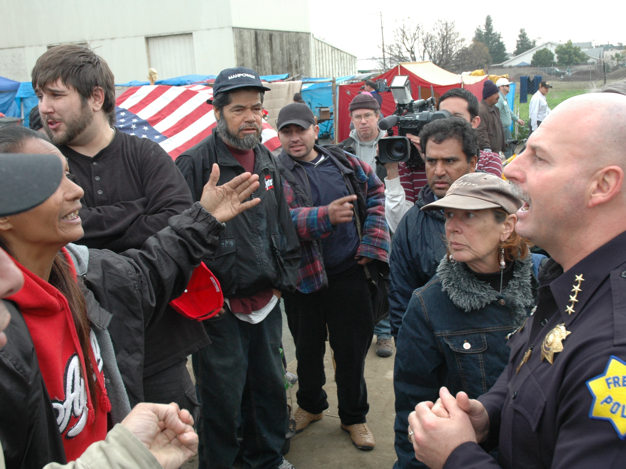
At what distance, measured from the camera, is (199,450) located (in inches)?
116

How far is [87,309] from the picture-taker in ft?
5.36

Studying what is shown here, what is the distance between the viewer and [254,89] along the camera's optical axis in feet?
9.97

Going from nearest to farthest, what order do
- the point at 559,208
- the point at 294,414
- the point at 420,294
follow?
the point at 559,208 < the point at 420,294 < the point at 294,414

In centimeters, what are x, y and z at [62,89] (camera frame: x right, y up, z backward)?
(-116, 67, -235)

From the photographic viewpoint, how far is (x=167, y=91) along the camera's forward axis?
24.8 ft

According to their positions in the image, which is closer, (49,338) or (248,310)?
(49,338)

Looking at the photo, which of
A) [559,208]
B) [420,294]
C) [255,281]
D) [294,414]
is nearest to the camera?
[559,208]

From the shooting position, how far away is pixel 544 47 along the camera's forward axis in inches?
3073

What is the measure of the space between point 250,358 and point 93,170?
1367mm

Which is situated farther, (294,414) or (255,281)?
(294,414)

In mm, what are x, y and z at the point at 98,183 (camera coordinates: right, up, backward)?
(-974, 232, -2309)

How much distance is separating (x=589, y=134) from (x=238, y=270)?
190 cm

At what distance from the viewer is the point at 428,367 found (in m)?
1.95

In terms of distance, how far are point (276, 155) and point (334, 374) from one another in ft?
6.38

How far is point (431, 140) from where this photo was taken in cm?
288

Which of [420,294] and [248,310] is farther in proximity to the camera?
[248,310]

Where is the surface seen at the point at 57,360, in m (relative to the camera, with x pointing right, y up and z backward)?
(-0.73, -0.36, -1.45)

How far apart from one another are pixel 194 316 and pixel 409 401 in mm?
1013

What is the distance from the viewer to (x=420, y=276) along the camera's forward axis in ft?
8.81

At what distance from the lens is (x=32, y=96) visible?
448 inches

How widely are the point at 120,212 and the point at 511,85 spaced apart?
20.4 metres

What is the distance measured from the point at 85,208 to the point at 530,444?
6.22 ft
